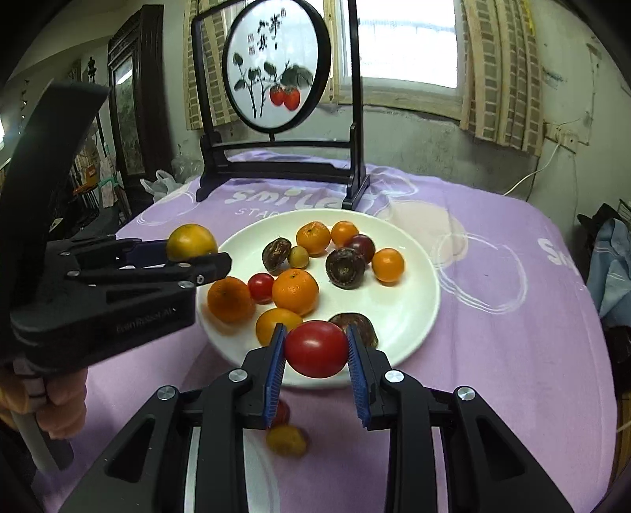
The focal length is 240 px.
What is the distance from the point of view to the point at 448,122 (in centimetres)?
72.7

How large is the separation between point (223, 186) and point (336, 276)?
427 mm

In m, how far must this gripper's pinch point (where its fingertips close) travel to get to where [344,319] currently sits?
0.076

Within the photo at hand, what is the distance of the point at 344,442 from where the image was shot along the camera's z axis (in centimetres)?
15.1

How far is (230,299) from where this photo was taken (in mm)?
214

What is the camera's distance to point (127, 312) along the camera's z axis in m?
0.065

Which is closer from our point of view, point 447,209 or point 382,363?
point 382,363

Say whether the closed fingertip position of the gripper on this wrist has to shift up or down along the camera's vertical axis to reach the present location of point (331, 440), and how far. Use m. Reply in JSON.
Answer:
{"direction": "down", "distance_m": 0.096}

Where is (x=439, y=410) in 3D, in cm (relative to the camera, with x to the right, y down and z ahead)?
(3.9, 4.5, 6.1)

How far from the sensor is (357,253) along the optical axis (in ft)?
0.821

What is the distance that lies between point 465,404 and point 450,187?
19.18 inches

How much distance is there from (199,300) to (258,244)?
0.411ft

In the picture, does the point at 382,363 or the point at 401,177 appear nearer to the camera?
the point at 382,363

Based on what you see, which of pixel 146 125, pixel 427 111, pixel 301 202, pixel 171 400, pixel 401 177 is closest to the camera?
pixel 171 400

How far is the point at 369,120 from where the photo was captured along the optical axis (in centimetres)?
86.3

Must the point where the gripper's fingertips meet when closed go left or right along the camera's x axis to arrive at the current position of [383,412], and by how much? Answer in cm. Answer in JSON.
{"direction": "right", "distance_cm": 1.9}

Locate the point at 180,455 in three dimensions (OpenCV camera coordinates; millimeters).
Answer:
(-40, 54, 46)

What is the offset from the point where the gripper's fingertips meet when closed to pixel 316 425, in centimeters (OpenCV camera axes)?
(-0.2, 8.7, 3.4)

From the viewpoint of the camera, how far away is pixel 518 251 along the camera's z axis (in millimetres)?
280

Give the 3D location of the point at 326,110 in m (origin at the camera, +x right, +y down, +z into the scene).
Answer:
(0.042, -0.685, 0.891)

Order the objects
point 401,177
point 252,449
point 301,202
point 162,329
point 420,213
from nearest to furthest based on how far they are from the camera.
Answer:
point 162,329 → point 252,449 → point 420,213 → point 301,202 → point 401,177

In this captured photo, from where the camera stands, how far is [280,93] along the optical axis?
0.341 metres

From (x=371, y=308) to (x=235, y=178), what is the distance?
0.498 m

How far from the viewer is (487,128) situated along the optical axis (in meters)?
0.524

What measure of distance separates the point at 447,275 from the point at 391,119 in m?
0.845

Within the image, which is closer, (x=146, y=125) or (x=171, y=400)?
(x=171, y=400)

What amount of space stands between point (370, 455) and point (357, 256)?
0.616 ft
